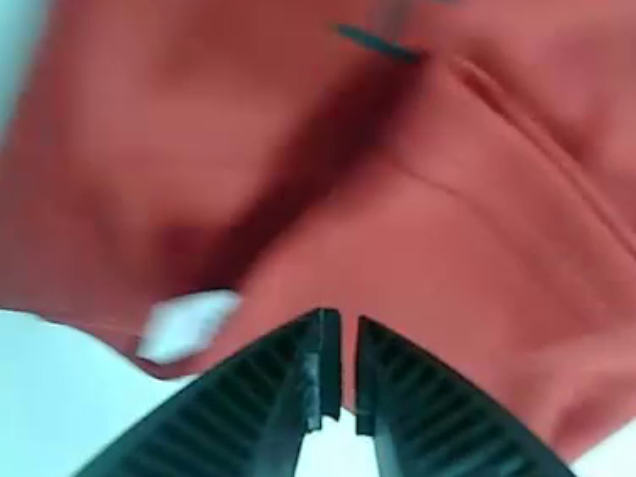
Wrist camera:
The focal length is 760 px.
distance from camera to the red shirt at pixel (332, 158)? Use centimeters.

about 17.6 cm

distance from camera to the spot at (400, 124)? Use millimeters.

about 167 mm

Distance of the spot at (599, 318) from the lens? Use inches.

about 7.2 in

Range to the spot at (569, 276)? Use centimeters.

about 17.9 cm

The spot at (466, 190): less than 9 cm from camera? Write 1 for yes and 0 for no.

0

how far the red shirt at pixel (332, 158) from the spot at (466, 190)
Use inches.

about 1.2 in

